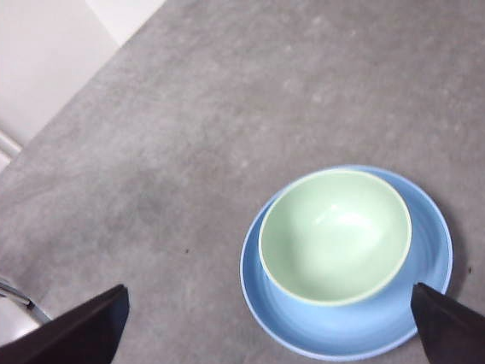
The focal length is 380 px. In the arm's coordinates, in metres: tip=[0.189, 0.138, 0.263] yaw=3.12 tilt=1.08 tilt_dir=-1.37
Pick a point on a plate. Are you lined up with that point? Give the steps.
Plate: pixel (365, 328)
Going straight down, the gripper lands: below the image
Error right in the image ≈ -0.007 m
Error up in the image ≈ 0.072 m
Image right, in the arm's axes = (cos(yaw), sin(yaw)) = (cos(3.12), sin(3.12)) = (-1.000, 0.022)
Image up, in the arm's axes = (-sin(yaw), cos(yaw)) = (-0.022, -1.000)
Move = error right × image right + error up × image up = -0.007 × (-1.000, 0.022) + 0.072 × (-0.022, -1.000) = (0.005, -0.072) m
Target = tip + move = (0.189, 0.138) + (0.005, -0.072) = (0.194, 0.066) m
Distance to move = √(0.005² + (-0.072)²) = 0.072 m
Lined up (within 0.02 m)? 0.072 ≥ 0.02, so no
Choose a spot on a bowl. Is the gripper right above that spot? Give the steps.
Bowl: pixel (335, 235)
Going straight down, the gripper lands: below the image
Error right in the image ≈ -0.022 m
Error up in the image ≈ 0.169 m
Image right, in the arm's axes = (cos(yaw), sin(yaw)) = (cos(3.12), sin(3.12)) = (-1.000, 0.022)
Image up, in the arm's axes = (-sin(yaw), cos(yaw)) = (-0.022, -1.000)
Move = error right × image right + error up × image up = -0.022 × (-1.000, 0.022) + 0.169 × (-0.022, -1.000) = (0.018, -0.169) m
Target = tip + move = (0.189, 0.138) + (0.018, -0.169) = (0.207, -0.031) m
Distance to move = √(0.018² + (-0.169)²) = 0.170 m
Lined up (within 0.02 m)? 0.170 ≥ 0.02, so no
